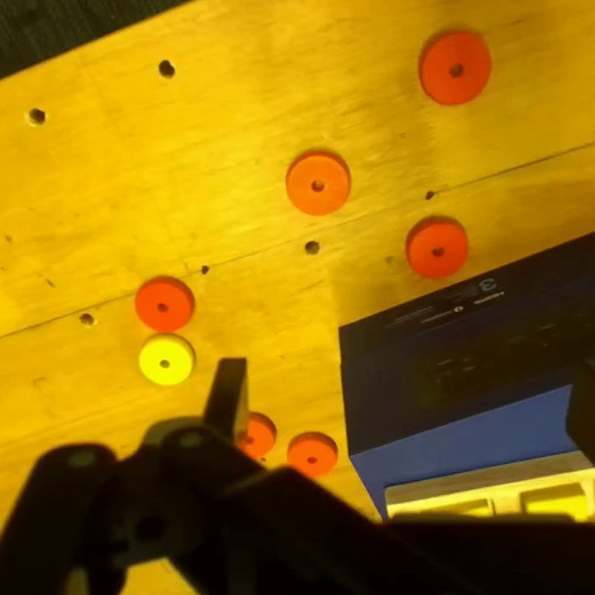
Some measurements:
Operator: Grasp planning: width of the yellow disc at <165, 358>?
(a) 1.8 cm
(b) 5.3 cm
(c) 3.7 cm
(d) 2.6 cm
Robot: (c) 3.7 cm
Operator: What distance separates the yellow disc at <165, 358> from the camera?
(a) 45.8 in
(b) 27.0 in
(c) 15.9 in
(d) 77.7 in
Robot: (c) 15.9 in
